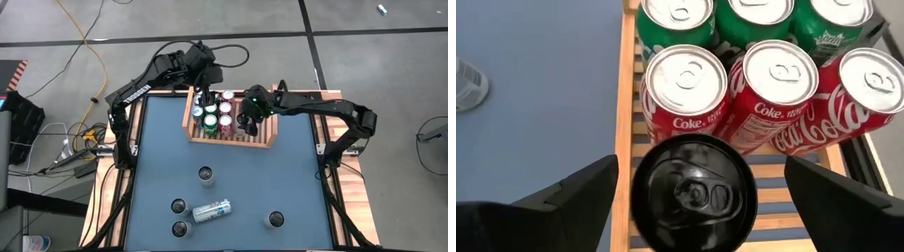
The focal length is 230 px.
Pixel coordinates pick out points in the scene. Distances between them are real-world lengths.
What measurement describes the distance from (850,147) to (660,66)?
260 millimetres

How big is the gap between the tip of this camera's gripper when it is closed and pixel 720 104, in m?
0.054

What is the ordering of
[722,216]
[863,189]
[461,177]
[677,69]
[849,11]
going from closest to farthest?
[863,189], [722,216], [677,69], [849,11], [461,177]

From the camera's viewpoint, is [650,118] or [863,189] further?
[650,118]

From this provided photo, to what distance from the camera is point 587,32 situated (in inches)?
12.09

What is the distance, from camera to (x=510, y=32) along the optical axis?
0.298 meters

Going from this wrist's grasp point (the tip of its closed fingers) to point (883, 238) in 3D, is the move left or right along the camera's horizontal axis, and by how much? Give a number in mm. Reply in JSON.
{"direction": "right", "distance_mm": 43}

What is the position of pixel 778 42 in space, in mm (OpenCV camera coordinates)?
(72, -63, 168)

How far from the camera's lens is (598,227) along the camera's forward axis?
86 mm

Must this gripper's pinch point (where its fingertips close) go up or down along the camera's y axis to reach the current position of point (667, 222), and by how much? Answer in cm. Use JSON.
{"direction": "down", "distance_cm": 2.4}

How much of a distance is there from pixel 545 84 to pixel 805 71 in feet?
0.927

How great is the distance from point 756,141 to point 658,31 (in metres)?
0.122

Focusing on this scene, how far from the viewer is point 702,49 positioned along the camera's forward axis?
15.8cm

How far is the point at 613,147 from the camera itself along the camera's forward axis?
0.260 metres

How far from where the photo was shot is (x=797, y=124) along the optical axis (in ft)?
0.689

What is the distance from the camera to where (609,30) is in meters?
0.311

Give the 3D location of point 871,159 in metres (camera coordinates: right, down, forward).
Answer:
(0.225, 0.038, 0.267)

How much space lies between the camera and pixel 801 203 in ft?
0.305

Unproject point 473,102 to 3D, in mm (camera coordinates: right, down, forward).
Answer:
(-234, -28, 253)

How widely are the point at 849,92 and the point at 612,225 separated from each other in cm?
23.1

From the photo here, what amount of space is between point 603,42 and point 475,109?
170 millimetres

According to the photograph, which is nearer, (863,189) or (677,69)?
(863,189)

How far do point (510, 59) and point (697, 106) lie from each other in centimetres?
27.6

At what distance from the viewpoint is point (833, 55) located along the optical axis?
19.4cm

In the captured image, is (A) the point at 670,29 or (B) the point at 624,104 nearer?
(A) the point at 670,29

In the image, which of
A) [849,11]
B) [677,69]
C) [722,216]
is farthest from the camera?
[849,11]

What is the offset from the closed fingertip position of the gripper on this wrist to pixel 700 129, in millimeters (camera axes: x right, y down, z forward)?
(2, -17, 47)
